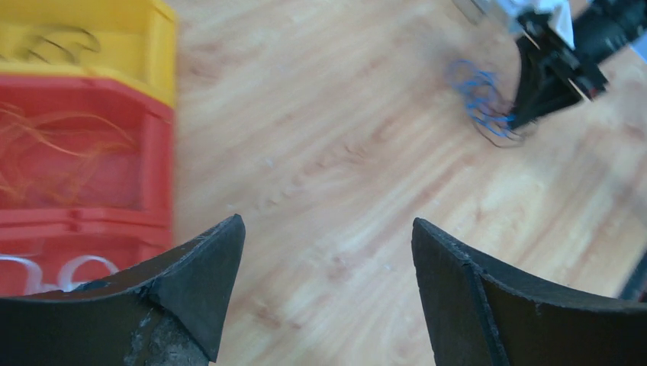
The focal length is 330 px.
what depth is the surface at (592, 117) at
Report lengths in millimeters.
about 524 mm
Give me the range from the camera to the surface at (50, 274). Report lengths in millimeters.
about 282 mm
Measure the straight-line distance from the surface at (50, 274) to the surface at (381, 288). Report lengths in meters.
about 0.310 m
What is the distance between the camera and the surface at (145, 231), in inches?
about 10.7 in
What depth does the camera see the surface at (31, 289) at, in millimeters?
about 272 mm
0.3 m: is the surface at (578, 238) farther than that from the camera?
yes
